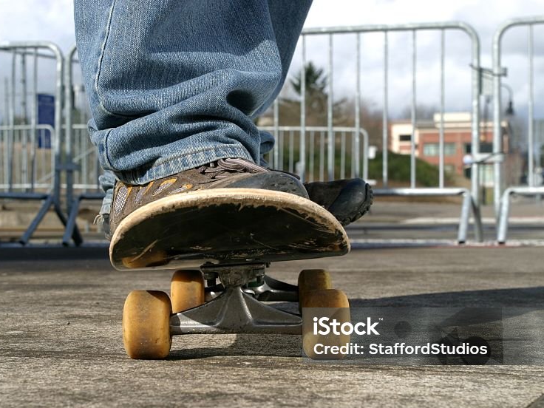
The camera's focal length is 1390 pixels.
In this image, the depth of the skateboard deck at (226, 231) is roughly 1.29 meters.
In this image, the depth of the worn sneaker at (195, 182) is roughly 1.33 meters.
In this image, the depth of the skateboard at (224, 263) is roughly 1.36 meters.
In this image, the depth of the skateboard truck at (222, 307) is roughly 1.36 meters.
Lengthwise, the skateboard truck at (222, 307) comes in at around 0.21 meters.
